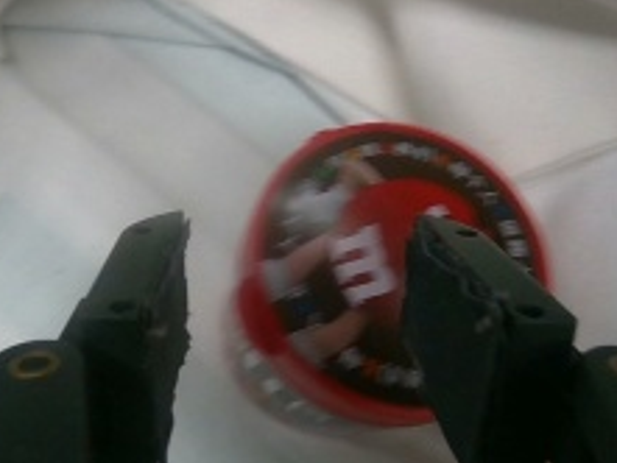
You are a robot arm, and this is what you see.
In the actual world, the printed lid at (395, 299) is how far from pixel (205, 76) (m)?
~0.140 metres
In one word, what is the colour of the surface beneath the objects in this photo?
White
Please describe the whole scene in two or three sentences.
A round container with a red rim and a printed top rests on a pale, creased surface. The top shows a red character marked with a white letter "m" against a dark background. Two dark gripper fingers reach in from the lower part of the view, one on the left and one overlapping the right side of the container.
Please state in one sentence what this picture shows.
The picture shows a slightly blurred view of a dark two-fingered gripper positioned over a round, red-rimmed container with a printed top on a pale surface.
